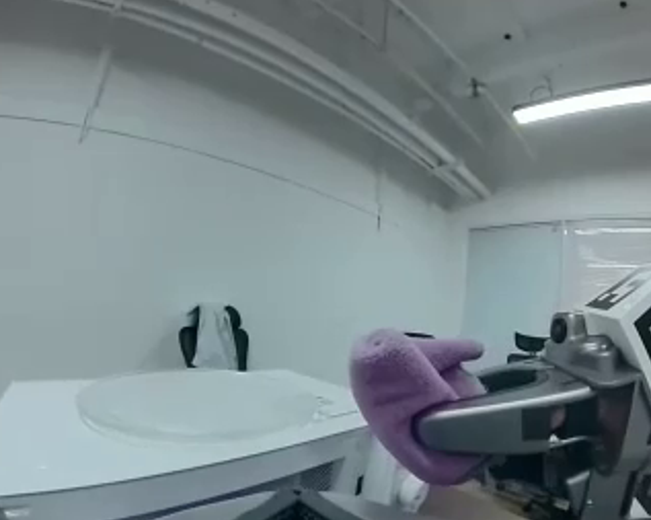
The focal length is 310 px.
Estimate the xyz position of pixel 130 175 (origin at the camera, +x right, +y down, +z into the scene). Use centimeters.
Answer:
(-115.2, -56.0, 170.1)

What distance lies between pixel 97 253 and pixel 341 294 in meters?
1.848

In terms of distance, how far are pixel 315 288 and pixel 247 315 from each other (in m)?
0.624

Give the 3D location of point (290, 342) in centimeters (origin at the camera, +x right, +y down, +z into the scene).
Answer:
(-26.1, 61.5, 226.4)

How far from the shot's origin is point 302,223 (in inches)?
97.49

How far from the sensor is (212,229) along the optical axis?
2001 mm

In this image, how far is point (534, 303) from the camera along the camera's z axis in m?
3.008

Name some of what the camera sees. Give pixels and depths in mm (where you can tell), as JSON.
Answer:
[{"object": "cloth", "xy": [407, 397], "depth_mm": 152}, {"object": "plate", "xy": [192, 405]}]

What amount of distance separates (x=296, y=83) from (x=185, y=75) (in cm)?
77.4

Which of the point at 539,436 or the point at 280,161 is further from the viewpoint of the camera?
the point at 280,161

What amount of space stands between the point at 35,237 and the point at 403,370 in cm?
199.6

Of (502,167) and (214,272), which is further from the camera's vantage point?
(502,167)

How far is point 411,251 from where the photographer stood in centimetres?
334.2

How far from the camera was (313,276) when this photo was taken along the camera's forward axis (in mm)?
2470

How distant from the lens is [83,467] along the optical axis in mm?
131

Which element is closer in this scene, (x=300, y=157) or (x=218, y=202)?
(x=218, y=202)

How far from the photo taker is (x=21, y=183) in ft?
4.228

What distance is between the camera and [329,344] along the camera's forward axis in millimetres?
2496
